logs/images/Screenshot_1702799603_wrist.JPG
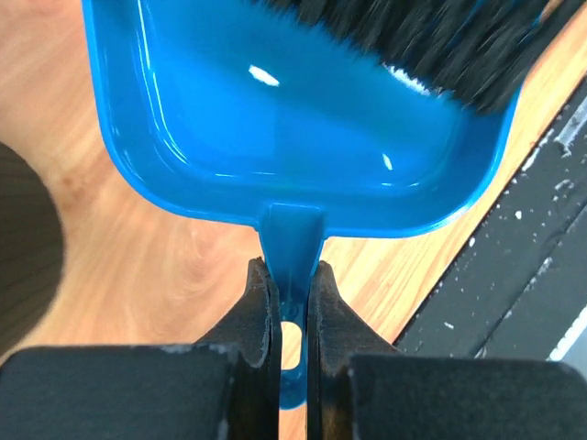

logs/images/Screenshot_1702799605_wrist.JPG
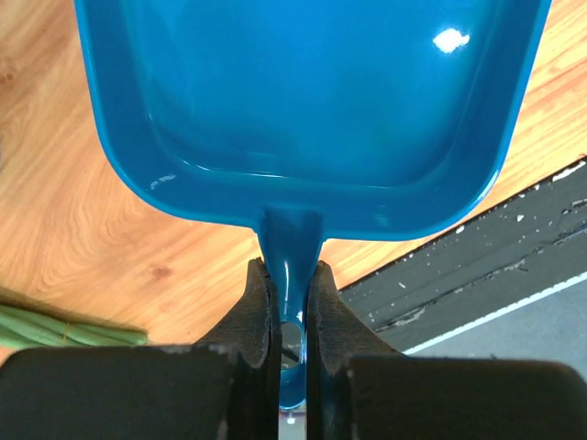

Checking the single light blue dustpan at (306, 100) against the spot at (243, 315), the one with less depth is the spot at (243, 315).
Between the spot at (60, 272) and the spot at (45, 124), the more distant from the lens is the spot at (60, 272).
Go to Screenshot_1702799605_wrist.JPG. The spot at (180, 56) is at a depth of five inches.
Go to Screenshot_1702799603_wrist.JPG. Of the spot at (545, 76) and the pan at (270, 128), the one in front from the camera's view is the pan at (270, 128).
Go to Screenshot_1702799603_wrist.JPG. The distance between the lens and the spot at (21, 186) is ten inches.
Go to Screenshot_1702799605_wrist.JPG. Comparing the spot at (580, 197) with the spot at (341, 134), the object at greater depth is the spot at (580, 197).
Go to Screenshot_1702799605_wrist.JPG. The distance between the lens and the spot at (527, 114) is nine inches.
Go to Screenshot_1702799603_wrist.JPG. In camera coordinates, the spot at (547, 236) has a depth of thirteen inches.
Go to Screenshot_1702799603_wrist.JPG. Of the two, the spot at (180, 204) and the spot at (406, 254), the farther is the spot at (406, 254).
